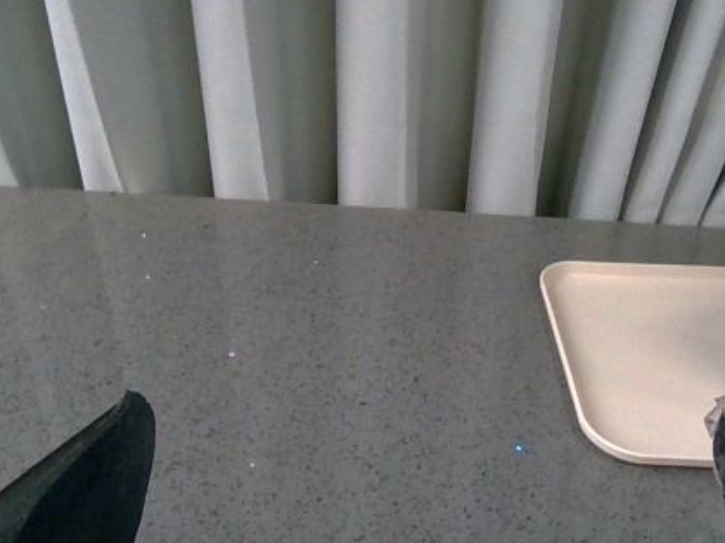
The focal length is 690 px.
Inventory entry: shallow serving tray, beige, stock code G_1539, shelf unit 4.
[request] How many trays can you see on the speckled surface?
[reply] Just one
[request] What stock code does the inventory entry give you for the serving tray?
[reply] G_1539
[request] What is the distance between the camera and the bare table at pixel (334, 370) (cm)? Return JSON.
[reply] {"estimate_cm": 47.6}
[request] Depth ordering question: the surface at (203, 472) in front of the surface at (684, 296) relative to the camera? Return JSON.
[reply] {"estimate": true}
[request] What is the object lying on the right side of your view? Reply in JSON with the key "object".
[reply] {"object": "tray"}
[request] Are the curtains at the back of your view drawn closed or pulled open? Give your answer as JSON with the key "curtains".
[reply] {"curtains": "closed"}
